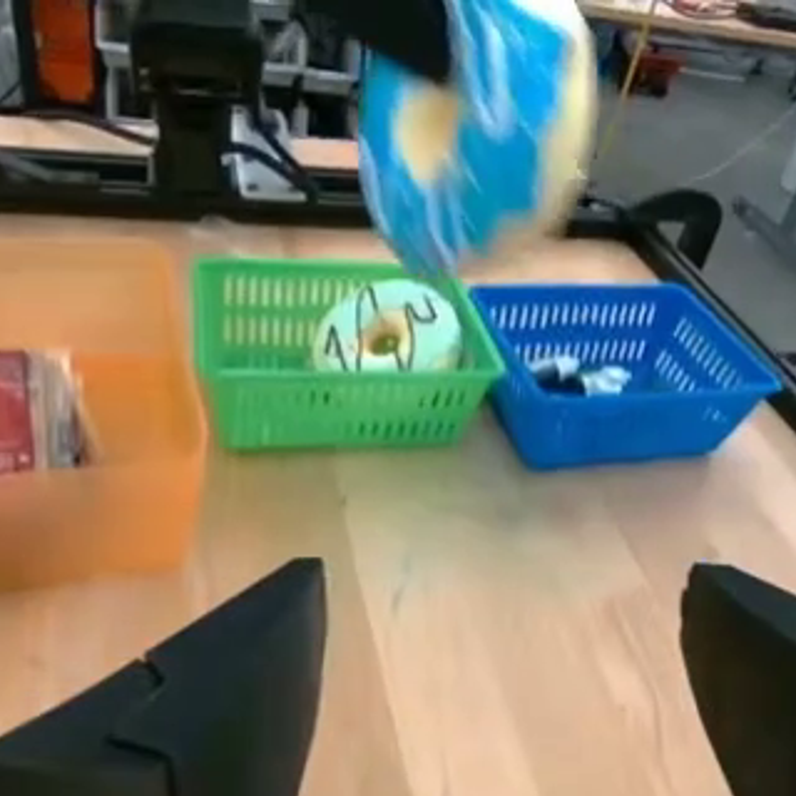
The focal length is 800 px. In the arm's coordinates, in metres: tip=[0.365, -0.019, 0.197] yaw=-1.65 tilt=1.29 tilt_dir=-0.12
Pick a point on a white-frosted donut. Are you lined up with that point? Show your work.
White-frosted donut: pixel (376, 334)
Where the gripper would land, going straight down: below the picture
Offset right in the picture: about -0.017 m
Offset up in the picture: about 0.308 m
Picture right, in the arm's axes = (cos(yaw), sin(yaw)) = (cos(-1.65), sin(-1.65)) = (-0.079, -0.997)
Picture up, in the arm's axes = (-sin(yaw), cos(yaw)) = (0.997, -0.079)
Move = offset right * picture right + offset up * picture up = -0.017 * (-0.079, -0.997) + 0.308 * (0.997, -0.079) = (0.308, -0.007) m
Target = tip + move = (0.365, -0.019) + (0.308, -0.007) = (0.673, -0.026) m
Length of the move = sqrt(0.308^2 + (-0.007)^2) = 0.308 m
Lined up (within 0.02 m)? 0.308 >= 0.02, so no
